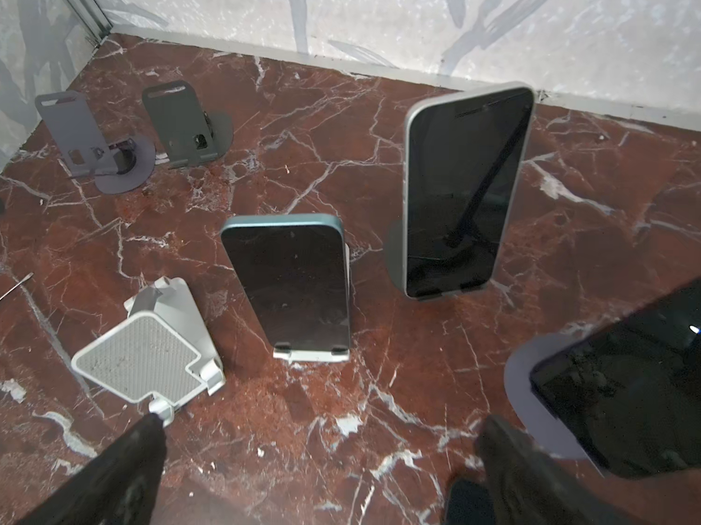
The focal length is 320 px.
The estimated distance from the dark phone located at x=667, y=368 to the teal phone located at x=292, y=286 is 8.0 inches.
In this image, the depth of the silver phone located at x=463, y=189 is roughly 7.9 inches.
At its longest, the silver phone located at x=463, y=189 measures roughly 5.8 inches.
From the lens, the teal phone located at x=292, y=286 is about 8.1 inches away.
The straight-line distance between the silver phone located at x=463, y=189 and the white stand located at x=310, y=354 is 7.0 inches.
